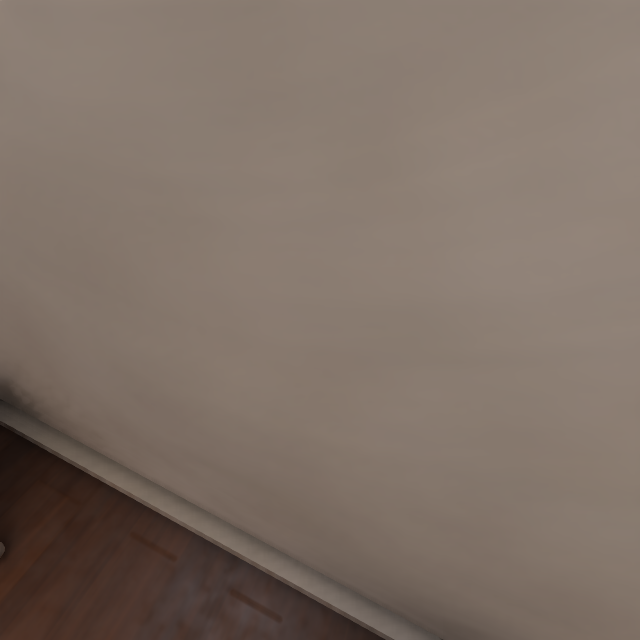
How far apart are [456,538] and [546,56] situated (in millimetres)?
355

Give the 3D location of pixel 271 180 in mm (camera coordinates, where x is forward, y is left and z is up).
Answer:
(129, 20, 58)

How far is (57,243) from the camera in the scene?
0.729 feet

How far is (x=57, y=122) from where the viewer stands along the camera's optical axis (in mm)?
151

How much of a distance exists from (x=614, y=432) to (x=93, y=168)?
0.944 feet

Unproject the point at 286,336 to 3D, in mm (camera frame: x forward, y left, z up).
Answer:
(192, 21, -10)

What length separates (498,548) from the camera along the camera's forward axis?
10.79 inches

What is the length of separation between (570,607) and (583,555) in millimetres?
134

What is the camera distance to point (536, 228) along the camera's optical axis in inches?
4.09

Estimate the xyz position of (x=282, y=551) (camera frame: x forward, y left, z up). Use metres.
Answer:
(0.710, 0.085, -0.527)

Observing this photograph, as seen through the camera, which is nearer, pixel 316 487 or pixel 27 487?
pixel 316 487

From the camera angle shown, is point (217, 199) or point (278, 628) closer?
point (217, 199)

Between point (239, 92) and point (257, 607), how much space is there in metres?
0.959

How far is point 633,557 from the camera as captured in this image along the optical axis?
0.206 meters

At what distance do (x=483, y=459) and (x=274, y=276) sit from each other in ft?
0.567

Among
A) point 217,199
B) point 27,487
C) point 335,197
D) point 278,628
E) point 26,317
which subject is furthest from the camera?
point 27,487

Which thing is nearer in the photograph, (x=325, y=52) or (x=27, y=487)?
(x=325, y=52)

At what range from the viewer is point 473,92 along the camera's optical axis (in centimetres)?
8.8

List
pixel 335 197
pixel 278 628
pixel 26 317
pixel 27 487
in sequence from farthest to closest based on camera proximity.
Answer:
pixel 27 487, pixel 278 628, pixel 26 317, pixel 335 197

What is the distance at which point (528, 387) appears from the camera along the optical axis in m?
0.148

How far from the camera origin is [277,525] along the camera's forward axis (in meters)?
0.552

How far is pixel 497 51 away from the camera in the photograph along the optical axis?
8.1 centimetres

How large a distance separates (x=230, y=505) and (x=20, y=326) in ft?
1.480
